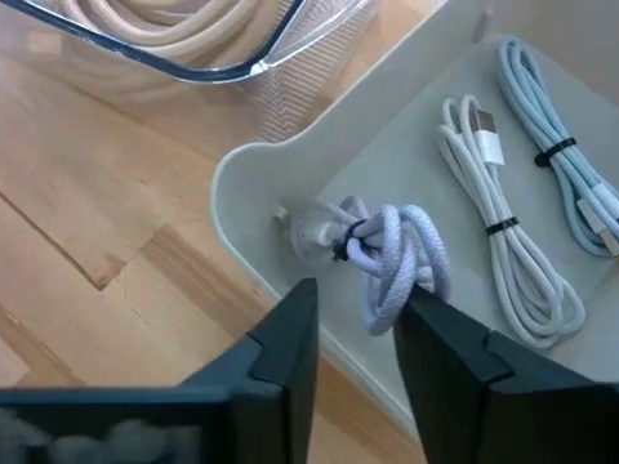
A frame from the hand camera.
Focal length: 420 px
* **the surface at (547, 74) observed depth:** 22 centimetres
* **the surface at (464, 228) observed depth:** 20 centimetres
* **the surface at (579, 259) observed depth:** 19 centimetres
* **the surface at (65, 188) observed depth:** 22 centimetres
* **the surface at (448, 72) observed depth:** 22 centimetres
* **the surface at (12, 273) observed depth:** 21 centimetres
